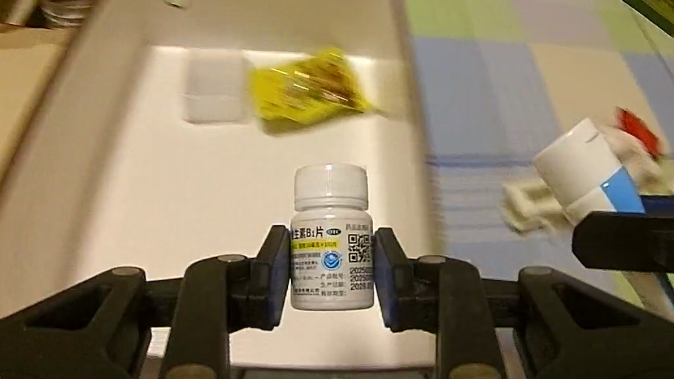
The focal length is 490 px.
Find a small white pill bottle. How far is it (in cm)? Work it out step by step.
Position in the image: (332, 228)
Opposite edges: (331, 163), (332, 311)
Size in the image = sqrt((332 - 331)^2 + (311 - 163)^2) = 148 px
Actual size ≈ 4.3 cm
Distance = focal length * actual size / size in the image = 490 * 4.3 / 148 = 14.2 cm
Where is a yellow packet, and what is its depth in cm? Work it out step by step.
Position in the image: (310, 92)
Opposite edges: (253, 105), (355, 77)
Size in the image = sqrt((355 - 253)^2 + (105 - 77)^2) = 106 px
Actual size ≈ 9.7 cm
Distance = focal length * actual size / size in the image = 490 * 9.7 / 106 = 44.8 cm
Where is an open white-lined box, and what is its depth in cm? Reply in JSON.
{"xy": [99, 124], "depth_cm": 36.9}
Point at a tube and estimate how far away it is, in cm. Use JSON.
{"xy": [583, 180], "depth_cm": 12.6}
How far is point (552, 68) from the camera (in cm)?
51.1
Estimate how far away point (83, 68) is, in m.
0.332
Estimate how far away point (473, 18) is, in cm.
56.1
